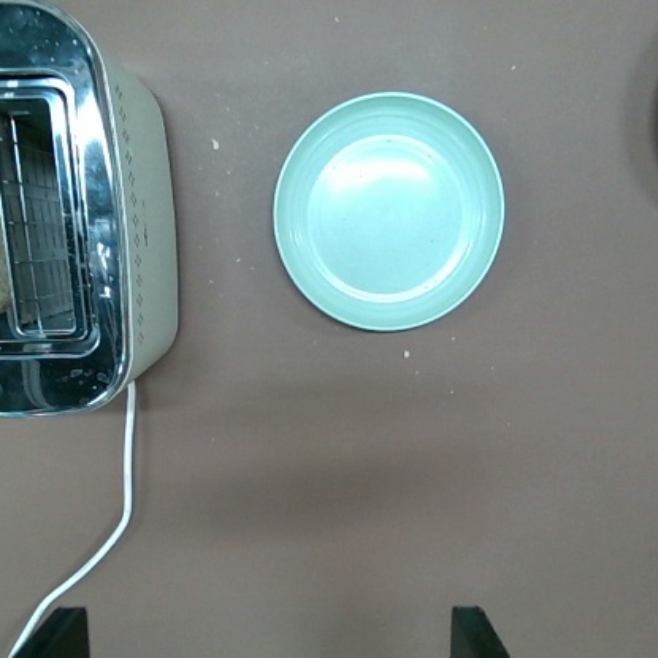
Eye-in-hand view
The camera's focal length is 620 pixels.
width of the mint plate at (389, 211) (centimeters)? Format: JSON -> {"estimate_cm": 20.0}
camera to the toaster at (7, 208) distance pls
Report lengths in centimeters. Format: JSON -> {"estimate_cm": 38.0}
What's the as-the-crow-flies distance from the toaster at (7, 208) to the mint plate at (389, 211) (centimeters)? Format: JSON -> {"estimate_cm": 30.7}
